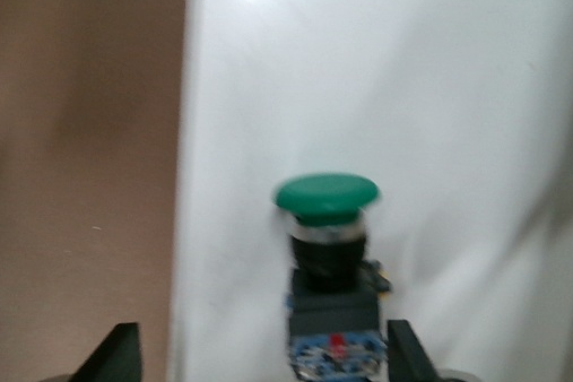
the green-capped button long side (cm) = 4.4
